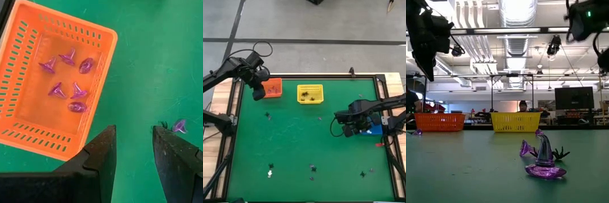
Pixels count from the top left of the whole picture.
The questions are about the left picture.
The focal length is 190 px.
1. Is the orange basket at pixel (10,120) sitting left or right of the fingertips?
Left.
2. Along the approach direction, how far is the orange basket at pixel (10,120) past the fingertips in mm?
116 mm.
